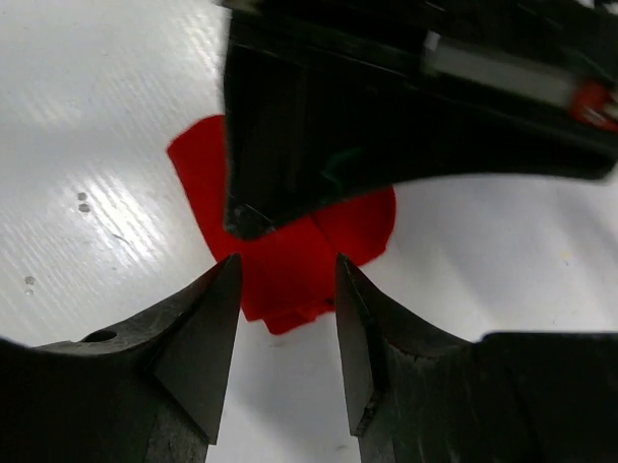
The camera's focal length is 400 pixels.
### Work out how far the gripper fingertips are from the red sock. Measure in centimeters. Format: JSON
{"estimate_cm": 2.1}

